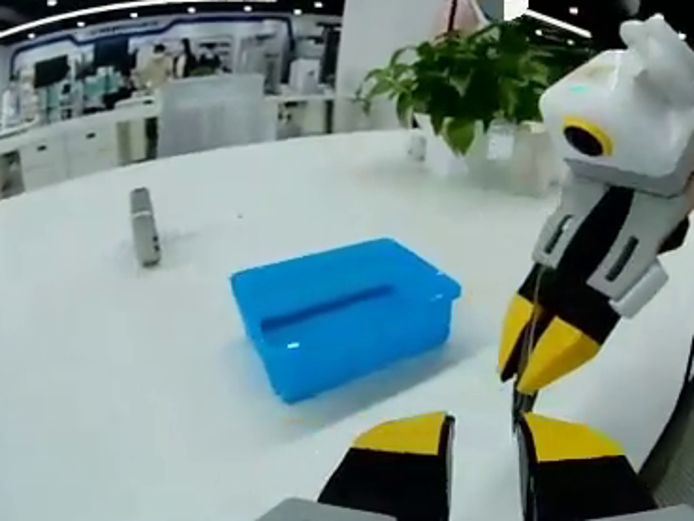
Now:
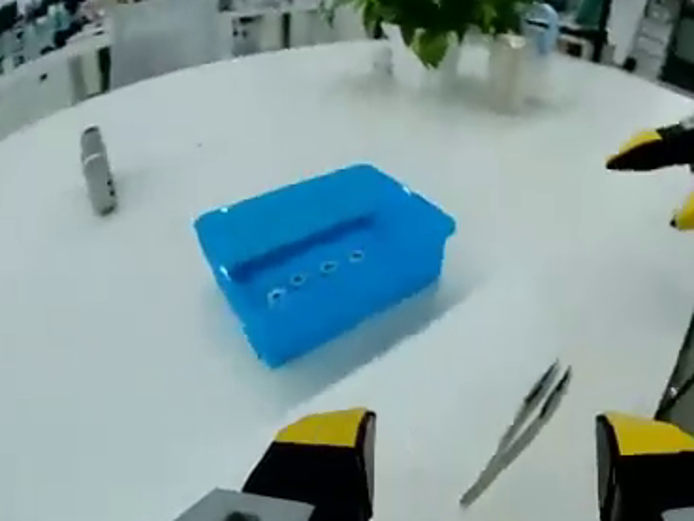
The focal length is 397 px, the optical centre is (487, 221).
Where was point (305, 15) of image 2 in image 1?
[347, 103]
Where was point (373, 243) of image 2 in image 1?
[392, 308]
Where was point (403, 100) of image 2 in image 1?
[432, 184]
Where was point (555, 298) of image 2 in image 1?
hidden
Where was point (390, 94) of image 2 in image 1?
[420, 179]
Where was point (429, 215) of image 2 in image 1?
[439, 281]
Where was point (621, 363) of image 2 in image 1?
[619, 417]
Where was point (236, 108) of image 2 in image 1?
[277, 185]
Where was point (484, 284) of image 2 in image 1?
[491, 346]
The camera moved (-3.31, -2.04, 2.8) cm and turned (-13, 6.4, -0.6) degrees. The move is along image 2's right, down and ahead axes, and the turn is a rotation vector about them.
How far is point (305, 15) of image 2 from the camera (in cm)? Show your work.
Match in image 1: (347, 103)
Lens distortion: too large to triangulate
Depth by eye ≈ 275.2 cm
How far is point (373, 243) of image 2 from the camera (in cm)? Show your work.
Match in image 1: (392, 308)
Lens distortion: small
With the camera's turn undone = (392, 308) rotated by (13, -6.4, 0.6) degrees = (346, 217)
Parallax in x = 346 − 373 = -27 px
Pixels from centre = 346 − 487 = -141 px
Depth = (focal length × move right − pixels from centre × move ahead) / parallax = (397 × (-3.31) − (-141) × 2.8) / (-27) = (-1314.07 − (-394.8)) / (-27) = -919.27 / (-27) = 34.0 cm
